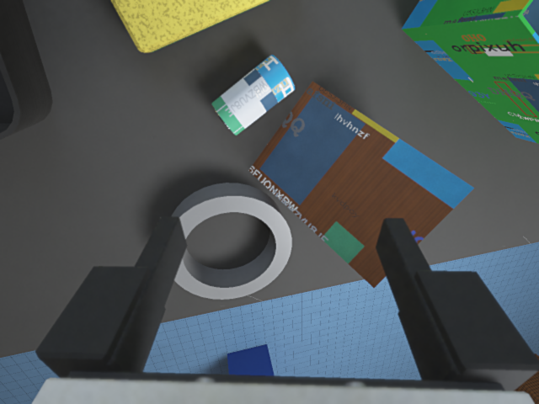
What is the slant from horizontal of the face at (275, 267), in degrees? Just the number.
1
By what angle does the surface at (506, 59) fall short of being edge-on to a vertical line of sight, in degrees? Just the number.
0
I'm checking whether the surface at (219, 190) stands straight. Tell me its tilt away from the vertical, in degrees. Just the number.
0
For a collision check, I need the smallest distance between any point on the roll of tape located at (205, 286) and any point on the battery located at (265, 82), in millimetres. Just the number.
42
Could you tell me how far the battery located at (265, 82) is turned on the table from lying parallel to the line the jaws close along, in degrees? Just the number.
34
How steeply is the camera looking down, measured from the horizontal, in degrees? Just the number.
59
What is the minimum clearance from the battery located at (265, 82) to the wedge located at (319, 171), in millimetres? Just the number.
15
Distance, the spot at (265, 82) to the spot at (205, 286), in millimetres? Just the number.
168
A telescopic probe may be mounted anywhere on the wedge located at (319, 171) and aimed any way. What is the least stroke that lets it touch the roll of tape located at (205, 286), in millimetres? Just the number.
9
